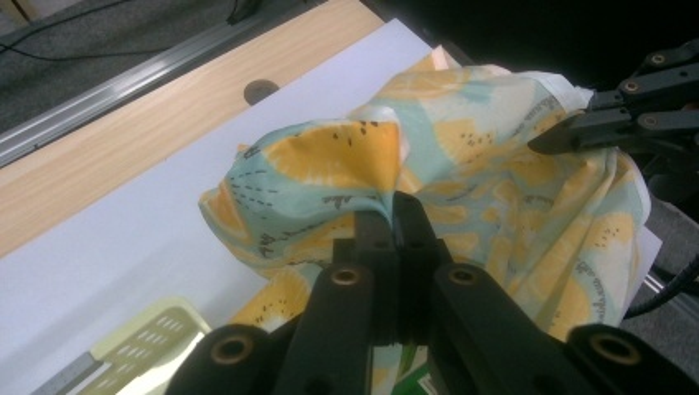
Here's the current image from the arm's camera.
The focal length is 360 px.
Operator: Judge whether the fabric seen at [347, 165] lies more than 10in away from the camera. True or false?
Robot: False.
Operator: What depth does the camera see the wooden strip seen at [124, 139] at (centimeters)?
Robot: 41.6cm.
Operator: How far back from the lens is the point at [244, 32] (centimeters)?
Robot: 126.8cm.
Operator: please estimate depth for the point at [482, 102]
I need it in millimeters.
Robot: 168mm.
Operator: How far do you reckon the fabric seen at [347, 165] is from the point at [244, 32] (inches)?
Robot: 53.3in.
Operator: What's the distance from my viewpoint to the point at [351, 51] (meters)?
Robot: 0.511m.
